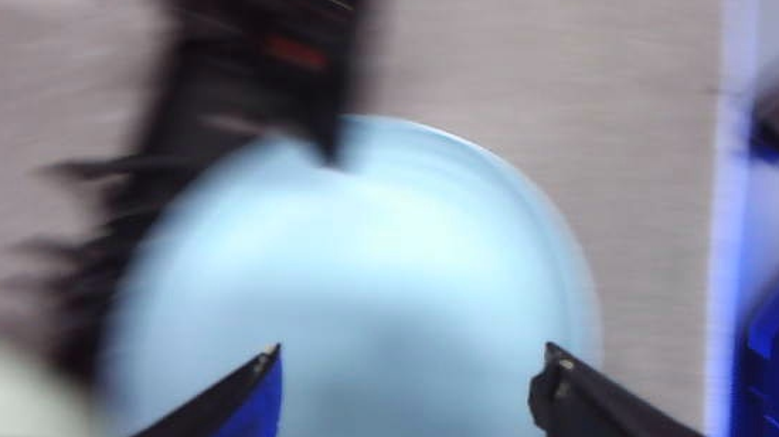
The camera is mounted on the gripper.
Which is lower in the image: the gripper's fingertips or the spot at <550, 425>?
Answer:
The spot at <550, 425>
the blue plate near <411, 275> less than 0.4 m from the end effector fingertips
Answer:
Yes
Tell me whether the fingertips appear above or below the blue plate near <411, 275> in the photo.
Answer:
Below
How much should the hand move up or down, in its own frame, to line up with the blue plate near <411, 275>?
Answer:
Down: 0.062 m
